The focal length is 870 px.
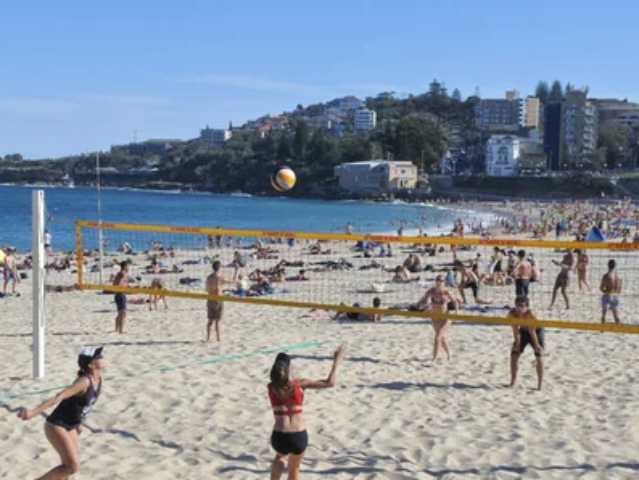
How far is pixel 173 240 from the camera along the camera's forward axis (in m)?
43.3

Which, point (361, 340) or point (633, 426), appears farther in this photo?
point (361, 340)

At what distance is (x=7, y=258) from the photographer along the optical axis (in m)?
19.4

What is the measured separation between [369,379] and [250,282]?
1055 cm

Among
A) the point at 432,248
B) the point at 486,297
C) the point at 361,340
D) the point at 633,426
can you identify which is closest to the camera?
the point at 633,426

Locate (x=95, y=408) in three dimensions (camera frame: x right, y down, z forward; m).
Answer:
(-1.96, 1.47, 7.54)

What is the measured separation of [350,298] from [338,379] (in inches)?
360

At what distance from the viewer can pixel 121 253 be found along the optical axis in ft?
101

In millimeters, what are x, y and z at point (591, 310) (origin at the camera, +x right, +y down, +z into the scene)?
(4708, 1211, 15292)

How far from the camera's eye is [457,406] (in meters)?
8.07

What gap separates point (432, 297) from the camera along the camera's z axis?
10.5 metres

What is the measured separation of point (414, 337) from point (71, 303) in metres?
8.17

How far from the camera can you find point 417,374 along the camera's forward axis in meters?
9.31

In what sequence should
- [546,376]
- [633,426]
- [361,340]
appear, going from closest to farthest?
[633,426] < [546,376] < [361,340]

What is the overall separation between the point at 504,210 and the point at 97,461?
2833 inches

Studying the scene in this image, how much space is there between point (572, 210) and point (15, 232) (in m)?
41.0

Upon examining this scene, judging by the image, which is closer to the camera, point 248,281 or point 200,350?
point 200,350

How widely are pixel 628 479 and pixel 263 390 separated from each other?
3428mm

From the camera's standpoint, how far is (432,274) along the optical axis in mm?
21895

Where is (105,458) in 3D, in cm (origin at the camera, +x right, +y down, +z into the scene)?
(-160, 163, 647)

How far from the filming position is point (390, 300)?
17.7 metres

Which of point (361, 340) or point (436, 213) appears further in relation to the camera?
point (436, 213)

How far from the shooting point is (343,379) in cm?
892
